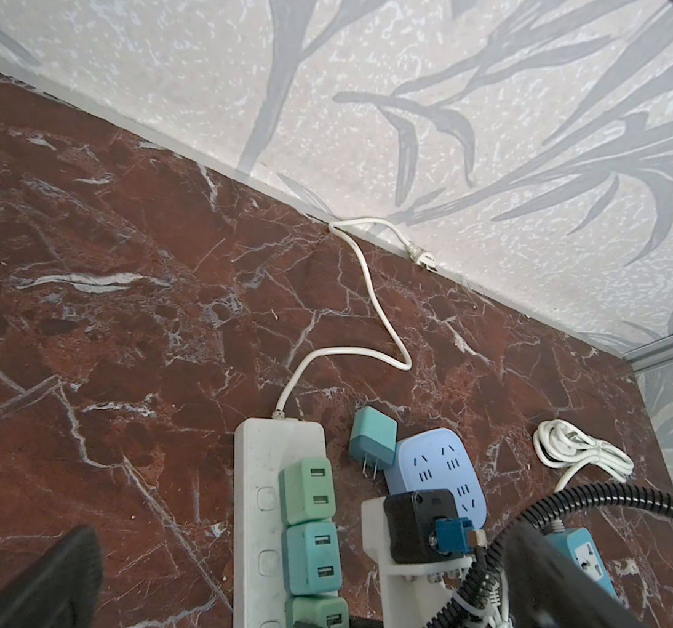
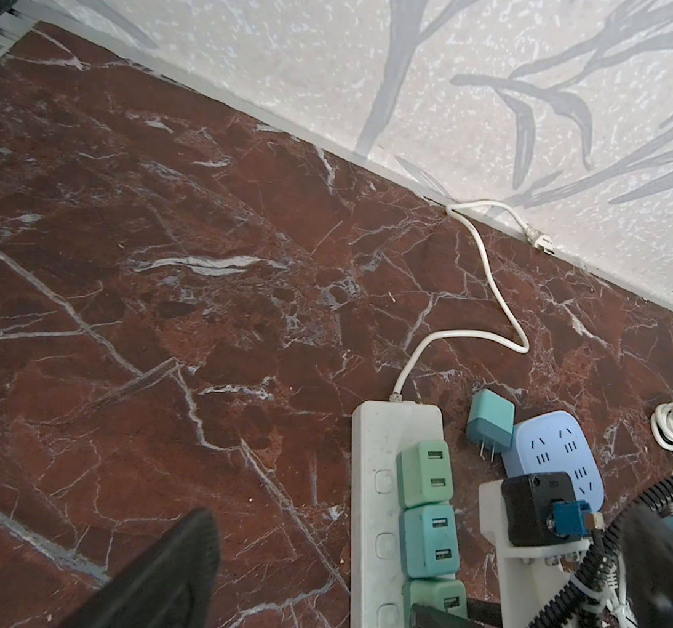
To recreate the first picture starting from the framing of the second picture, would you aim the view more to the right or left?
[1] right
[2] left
1
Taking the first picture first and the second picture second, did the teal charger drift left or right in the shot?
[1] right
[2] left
1
